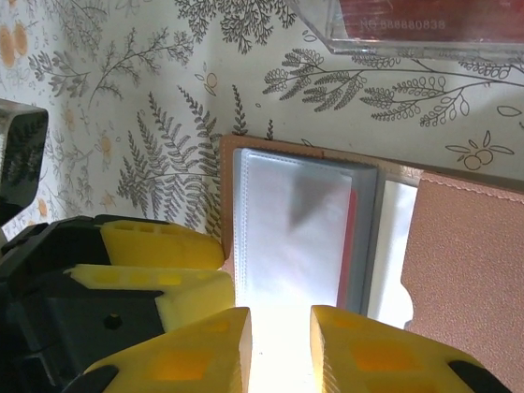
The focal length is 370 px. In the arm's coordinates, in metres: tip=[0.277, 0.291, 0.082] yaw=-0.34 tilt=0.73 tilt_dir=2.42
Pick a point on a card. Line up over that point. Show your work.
Card: at (352, 232)
Spot straight below the gripper: (377, 256)
Error right in the picture: about -0.009 m
Error up in the picture: about 0.008 m
Picture right, in the arm's axes = (cos(yaw), sin(yaw)) = (cos(-0.34), sin(-0.34)) = (0.943, -0.333)
Picture up, in the arm's axes = (-sin(yaw), cos(yaw)) = (0.333, 0.943)
Move = error right * picture right + error up * picture up = -0.009 * (0.943, -0.333) + 0.008 * (0.333, 0.943) = (-0.006, 0.011) m
Target = tip + move = (0.277, 0.291) + (-0.006, 0.011) = (0.271, 0.302) m
Distance to move = sqrt((-0.006)^2 + 0.011^2) = 0.013 m
Already lined up (within 0.02 m)? 0.013 < 0.02, so yes
